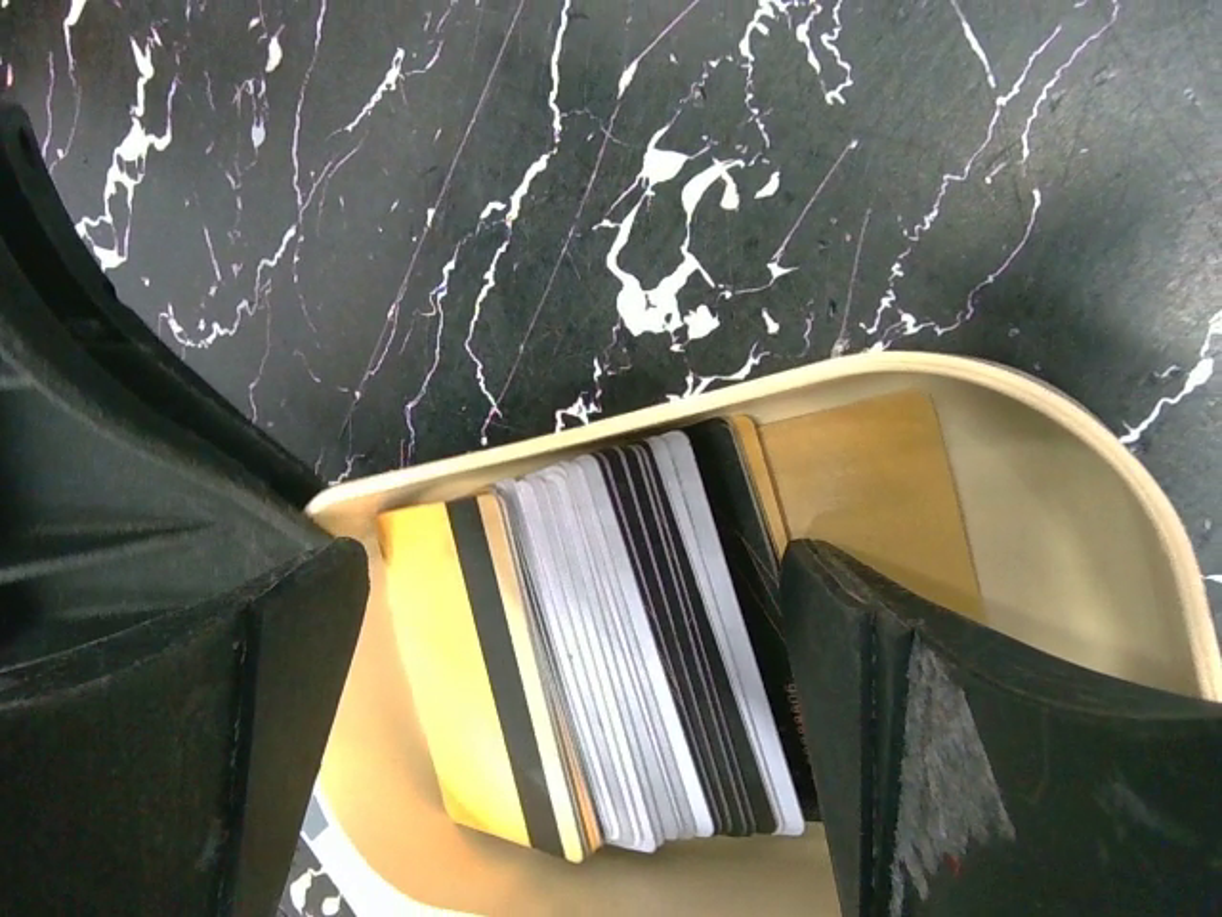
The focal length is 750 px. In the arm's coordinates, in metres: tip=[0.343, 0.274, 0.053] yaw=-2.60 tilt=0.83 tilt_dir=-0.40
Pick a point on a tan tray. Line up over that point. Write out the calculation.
Tan tray: at (1089, 574)
Spot straight below the gripper: (577, 547)
Offset right in the image ≈ 0.088 m
Offset up in the image ≈ 0.004 m
Image right, in the arm's axes = (cos(yaw), sin(yaw)) = (cos(-2.60), sin(-2.60)) = (-0.857, -0.516)
Image up, in the arm's axes = (-sin(yaw), cos(yaw)) = (0.516, -0.857)
Move = offset right × image right + offset up × image up = 0.088 × (-0.857, -0.516) + 0.004 × (0.516, -0.857) = (-0.073, -0.049) m
New position = tip + move = (0.343, 0.274) + (-0.073, -0.049) = (0.270, 0.225) m
Distance to move = √((-0.073)² + (-0.049)²) = 0.088 m
Already lined up (within 0.02 m)? 0.088 ≥ 0.02, so no
